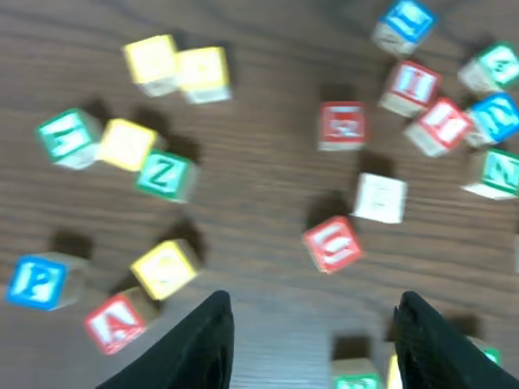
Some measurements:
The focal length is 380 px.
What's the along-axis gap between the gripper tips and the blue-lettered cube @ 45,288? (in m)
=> 0.116 meters
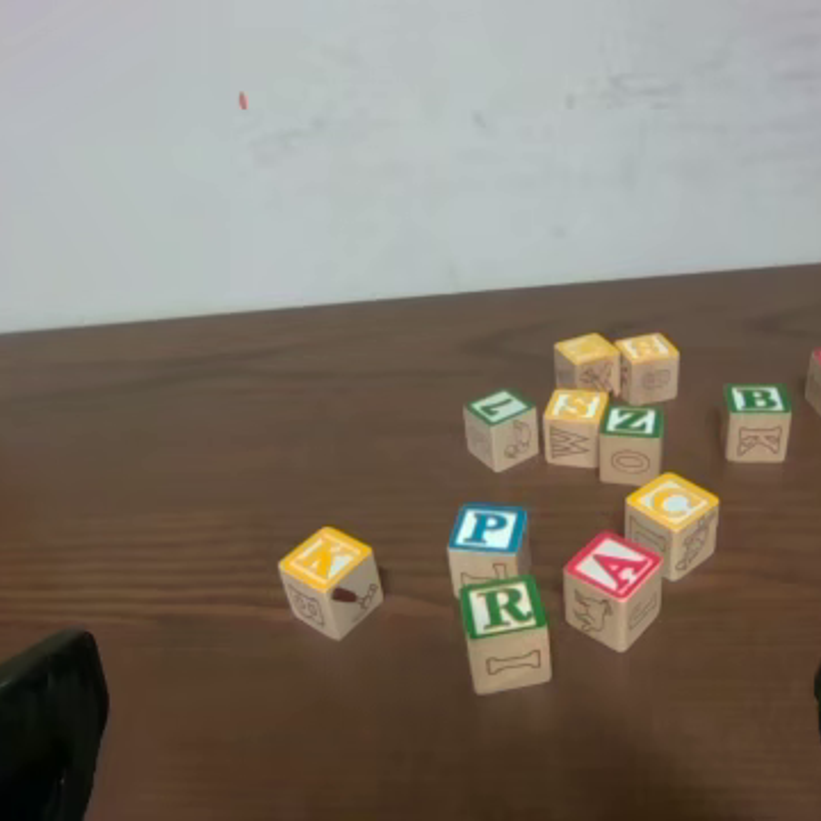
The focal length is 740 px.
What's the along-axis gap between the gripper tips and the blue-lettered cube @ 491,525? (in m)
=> 0.194 meters
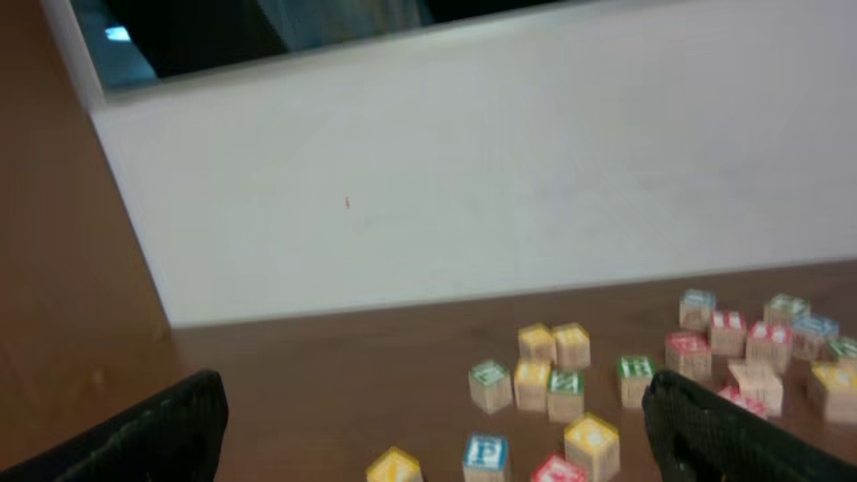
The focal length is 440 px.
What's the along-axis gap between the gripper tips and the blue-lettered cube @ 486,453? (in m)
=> 0.150 meters
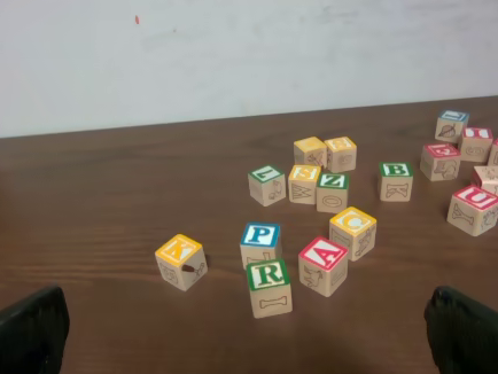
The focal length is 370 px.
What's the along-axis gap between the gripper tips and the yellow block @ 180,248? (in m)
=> 0.184 meters
